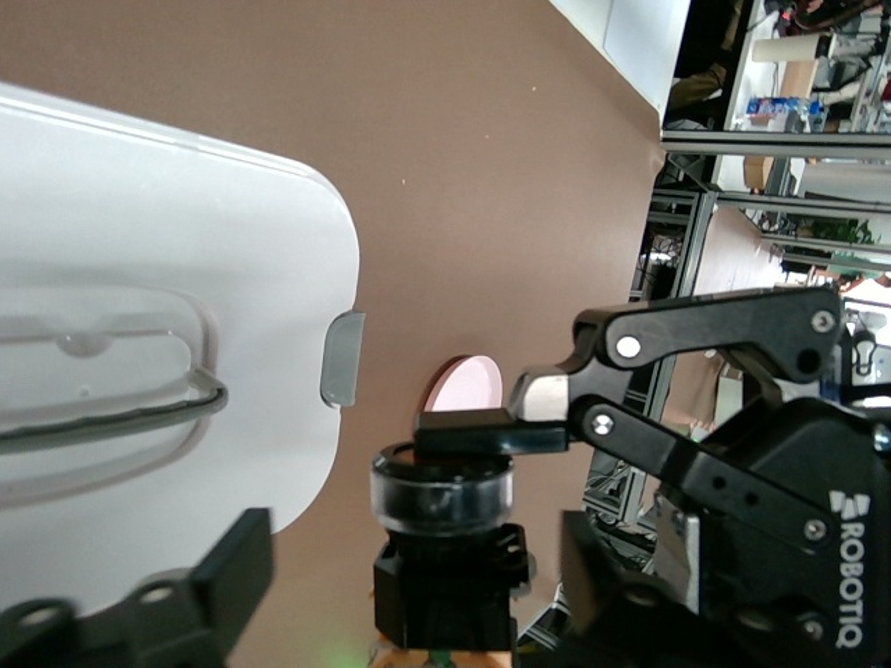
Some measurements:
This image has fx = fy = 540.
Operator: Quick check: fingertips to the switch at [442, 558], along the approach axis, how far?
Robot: Roughly 2.5 centimetres.
